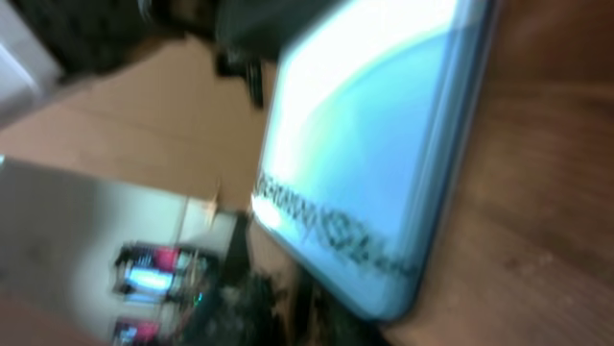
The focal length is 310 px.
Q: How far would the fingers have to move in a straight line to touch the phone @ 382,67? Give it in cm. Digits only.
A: 6.6
